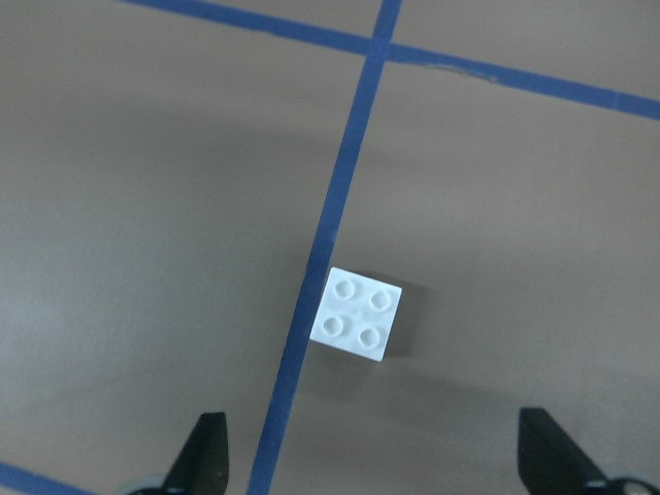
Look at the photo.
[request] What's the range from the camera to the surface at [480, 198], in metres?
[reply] Approx. 0.226 m.
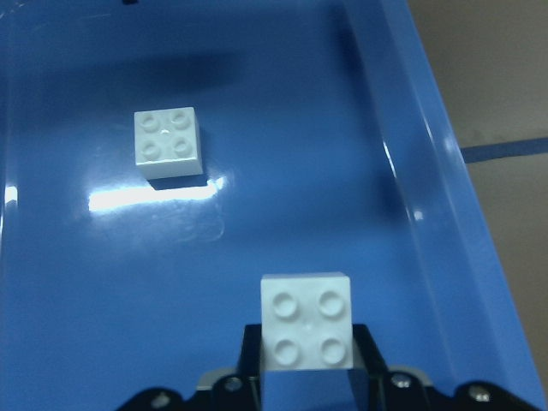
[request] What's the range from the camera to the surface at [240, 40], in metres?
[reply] Approx. 0.252 m.
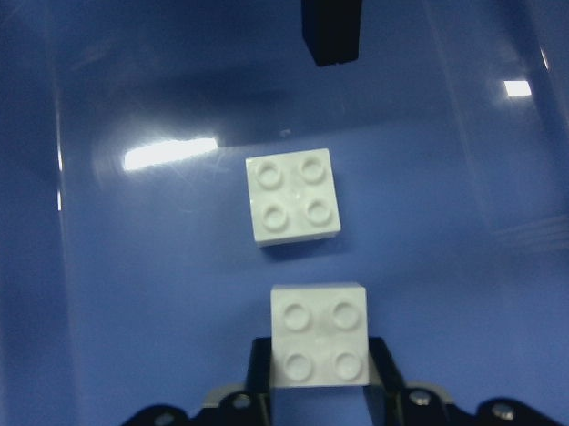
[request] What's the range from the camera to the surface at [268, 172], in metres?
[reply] Approx. 0.157 m.
